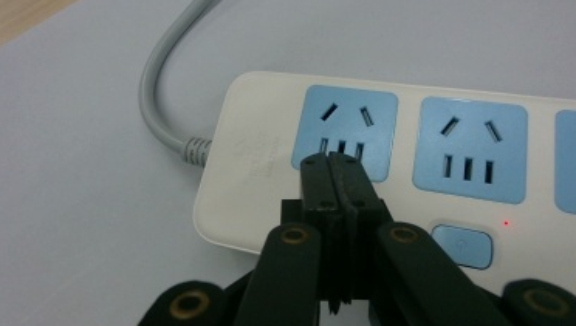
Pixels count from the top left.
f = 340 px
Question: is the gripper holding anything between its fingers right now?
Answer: no, the gripper's fingers look closed with nothing held between them.

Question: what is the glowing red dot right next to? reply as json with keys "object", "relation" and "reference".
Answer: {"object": "red light", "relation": "next to", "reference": "blue switch"}

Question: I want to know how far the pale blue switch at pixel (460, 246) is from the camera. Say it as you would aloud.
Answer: ten centimetres

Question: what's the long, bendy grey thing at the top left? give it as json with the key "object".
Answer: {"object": "power cable"}

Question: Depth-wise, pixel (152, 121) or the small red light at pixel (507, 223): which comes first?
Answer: the small red light at pixel (507, 223)

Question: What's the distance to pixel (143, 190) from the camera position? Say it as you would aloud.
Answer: sixteen centimetres

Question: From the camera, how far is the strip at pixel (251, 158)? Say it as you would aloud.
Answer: thirteen centimetres

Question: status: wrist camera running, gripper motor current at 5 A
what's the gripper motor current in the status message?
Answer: the gripper motor current is 5 A.

